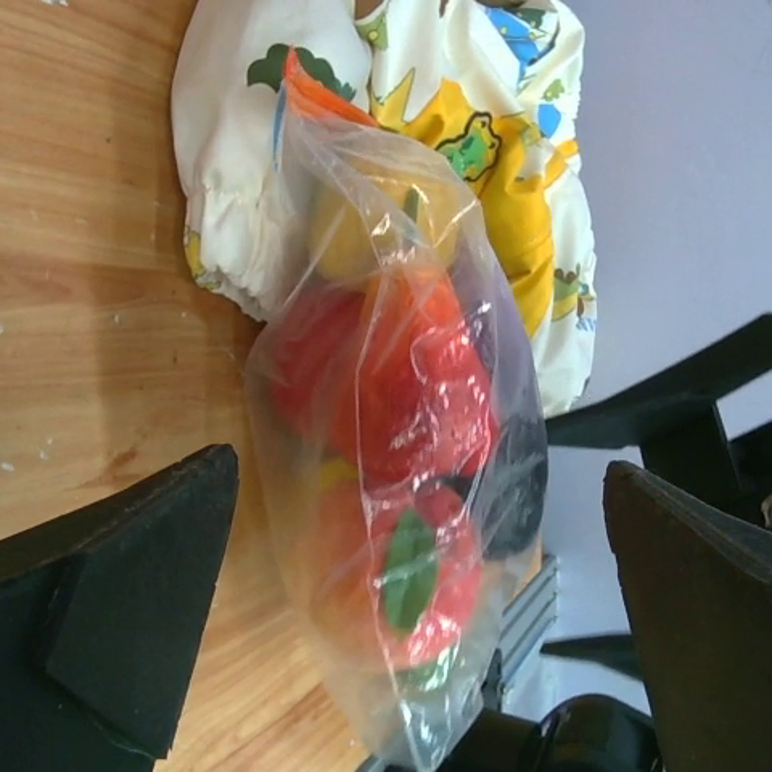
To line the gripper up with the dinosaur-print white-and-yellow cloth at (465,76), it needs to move 2.0 centimeters to the right.
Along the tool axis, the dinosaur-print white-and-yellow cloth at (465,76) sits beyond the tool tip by 27.9 centimeters.
